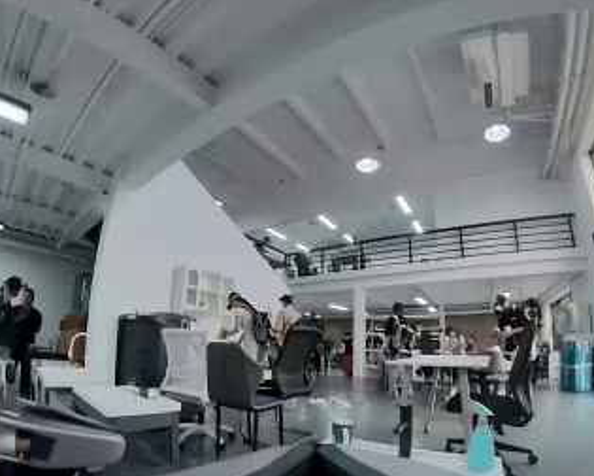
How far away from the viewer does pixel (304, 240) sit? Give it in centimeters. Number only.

912.6

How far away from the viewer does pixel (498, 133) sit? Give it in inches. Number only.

190.5

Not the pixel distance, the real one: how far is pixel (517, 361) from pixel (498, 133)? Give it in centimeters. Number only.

508.5

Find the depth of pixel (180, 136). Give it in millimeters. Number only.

2169

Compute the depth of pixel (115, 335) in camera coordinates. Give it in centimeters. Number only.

240.9

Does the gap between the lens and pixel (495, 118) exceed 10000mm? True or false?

False.

